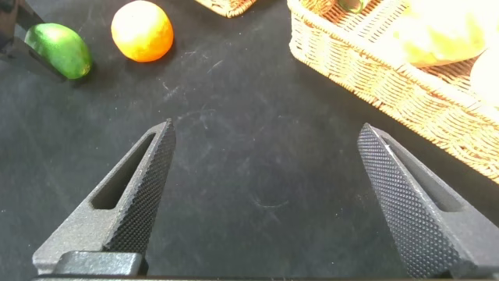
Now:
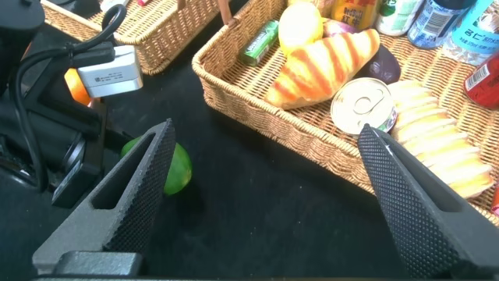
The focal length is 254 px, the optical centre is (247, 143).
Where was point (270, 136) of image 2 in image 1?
[372, 101]
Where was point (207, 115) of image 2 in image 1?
[291, 67]
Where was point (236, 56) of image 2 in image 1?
[335, 0]
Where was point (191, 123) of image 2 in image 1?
[272, 75]
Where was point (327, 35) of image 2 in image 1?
out of view
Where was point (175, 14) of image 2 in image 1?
out of view
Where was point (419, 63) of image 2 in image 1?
out of view
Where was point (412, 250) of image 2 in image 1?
on the gripper
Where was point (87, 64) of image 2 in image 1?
out of view
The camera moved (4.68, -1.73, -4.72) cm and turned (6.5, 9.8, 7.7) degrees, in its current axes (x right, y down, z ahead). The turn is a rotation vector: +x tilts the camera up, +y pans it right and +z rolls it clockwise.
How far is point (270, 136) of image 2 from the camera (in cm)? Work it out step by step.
Same point in image 1: (372, 101)
Lens distortion: small
Without the rotation = (372, 101) rotated by (-6.5, -9.8, -7.7) degrees = (316, 120)
Shift in x = 316 - 270 = 46 px
Pixels from centre = 316 - 247 = 69 px
Depth = (focal length * move right - pixels from centre * move ahead) / shift = (254 * 4.68 - 69 * (-4.72)) / 46 = (1188.72 - (-325.68)) / 46 = 1514.4 / 46 = 32.9 cm
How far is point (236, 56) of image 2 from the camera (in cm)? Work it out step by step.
Same point in image 1: (335, 0)
Lens distortion: small
Without the rotation = (335, 0) rotated by (-6.5, -9.8, -7.7) degrees = (269, 33)
Shift in x = 269 - 236 = 33 px
Pixels from centre = 269 - 247 = 22 px
Depth = (focal length * move right - pixels from centre * move ahead) / shift = (254 * 4.68 - 22 * (-4.72)) / 33 = (1188.72 - (-103.84)) / 33 = 1292.56 / 33 = 39.2 cm
